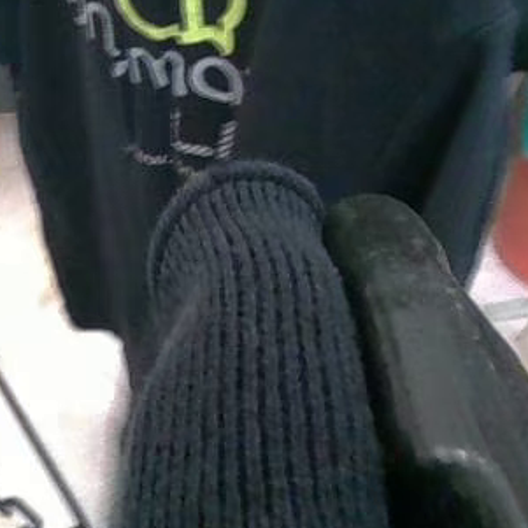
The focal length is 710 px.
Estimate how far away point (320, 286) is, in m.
0.068
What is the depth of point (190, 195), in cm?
8.7
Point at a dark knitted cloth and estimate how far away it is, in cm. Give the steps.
Pixel: (235, 281)
Edges: (129, 421), (371, 419)
Size in pixels = √((371 - 129)² + (421 - 419)²) = 242 px
Real size ≈ 2.1 cm
Distance from the camera = focal length × real size / size in pixels = 710 × 2.1 / 242 = 6.2 cm
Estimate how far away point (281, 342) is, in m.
0.061
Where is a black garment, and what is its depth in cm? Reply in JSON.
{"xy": [192, 4], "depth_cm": 32.4}
